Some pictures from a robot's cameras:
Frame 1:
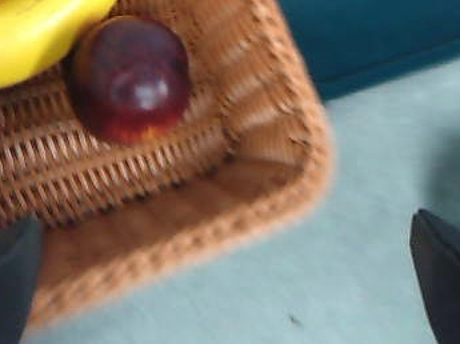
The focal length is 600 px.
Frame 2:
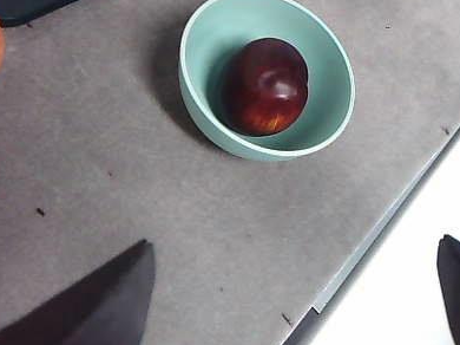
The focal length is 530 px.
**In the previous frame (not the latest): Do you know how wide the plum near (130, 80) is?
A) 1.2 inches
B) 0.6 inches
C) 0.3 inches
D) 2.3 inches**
D

